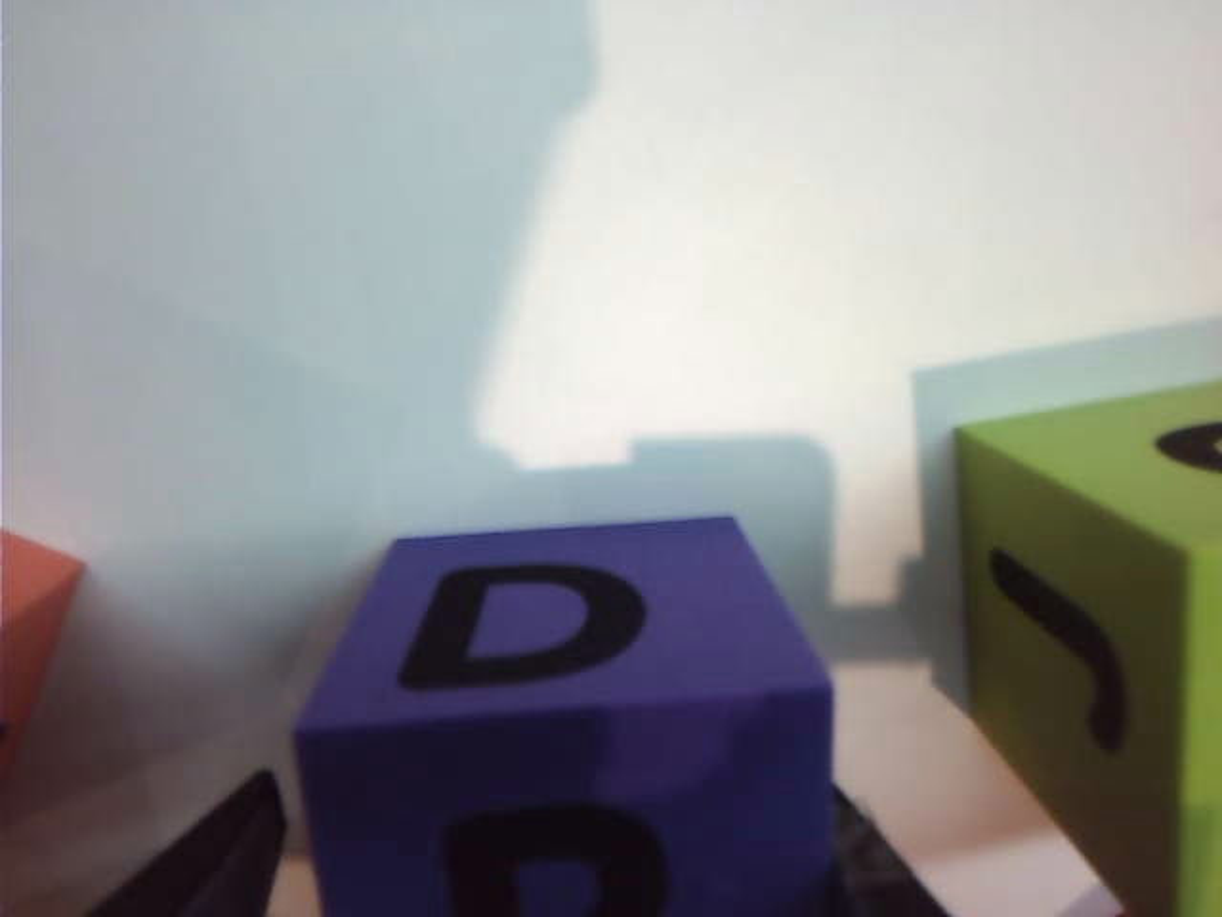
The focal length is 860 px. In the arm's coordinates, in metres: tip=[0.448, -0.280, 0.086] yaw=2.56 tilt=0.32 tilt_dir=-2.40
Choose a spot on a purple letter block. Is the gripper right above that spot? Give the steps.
Purple letter block: at (556, 669)
Spot straight below the gripper: (542, 808)
Gap right in the image ≈ 0.001 m
Gap up in the image ≈ 0.019 m
Image right, in the arm's axes = (cos(yaw), sin(yaw)) = (cos(2.56), sin(2.56)) = (-0.836, 0.549)
Image up, in the arm's axes = (-sin(yaw), cos(yaw)) = (-0.549, -0.836)
Move = gap right × image right + gap up × image up = 0.001 × (-0.836, 0.549) + 0.019 × (-0.549, -0.836) = (-0.011, -0.015) m
Target = tip + move = (0.448, -0.280) + (-0.011, -0.015) = (0.437, -0.295) m
Distance to move = √((-0.011)² + (-0.015)²) = 0.019 m
Lined up (within 0.02 m)? 0.019 < 0.02, so yes
